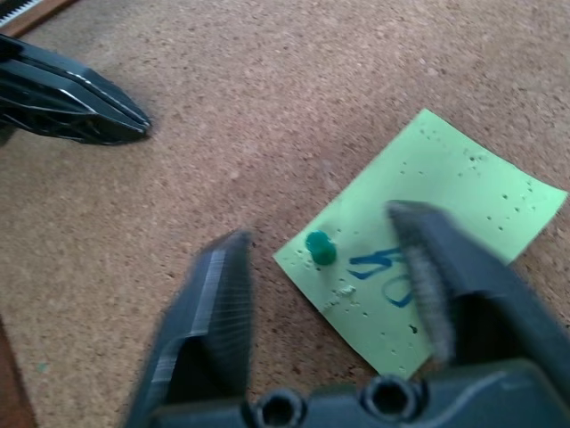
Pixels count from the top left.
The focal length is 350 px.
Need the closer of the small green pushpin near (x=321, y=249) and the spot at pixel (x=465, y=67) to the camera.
Pretty sure it's the small green pushpin near (x=321, y=249).
